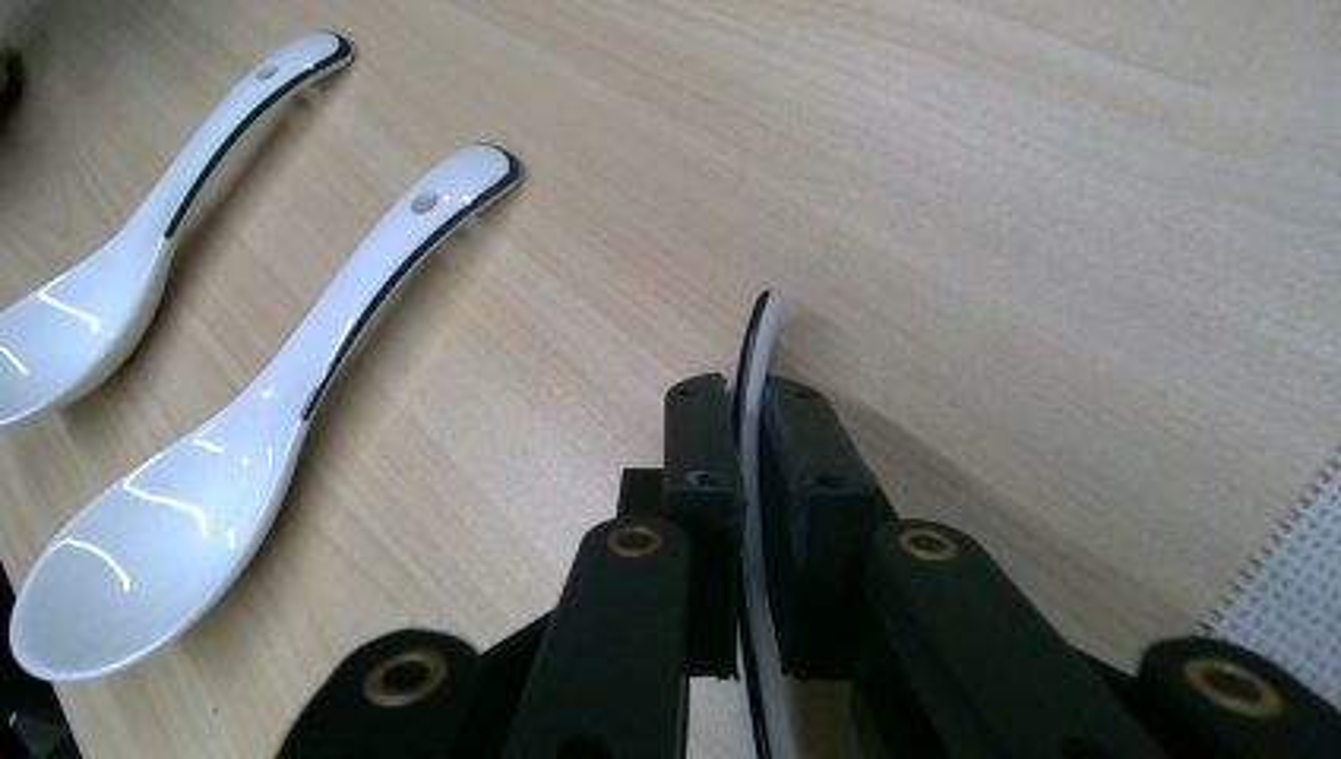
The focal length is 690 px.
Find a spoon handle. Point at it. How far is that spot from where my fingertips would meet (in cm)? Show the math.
Where the fingertips would meet: pixel (723, 419), depth ≈ 11.2 cm
Spoon handle: pixel (475, 175), depth ≈ 14.5 cm
Ahead = object depth - fingertip depth = 14.5 - 11.2 = 3.3 cm
Right of the fingertips ≈ -5.0 cm
Down from the fingertips ≈ -5.0 cm
Total distance = √(ahead² + right² + down²) = √(3.3² + (-5.0)² + (-5.0)²) = 7.8 cm
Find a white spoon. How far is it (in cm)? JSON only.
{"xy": [140, 561], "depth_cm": 14.0}
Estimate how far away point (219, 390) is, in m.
0.167
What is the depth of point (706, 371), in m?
0.118
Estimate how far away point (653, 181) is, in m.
0.136
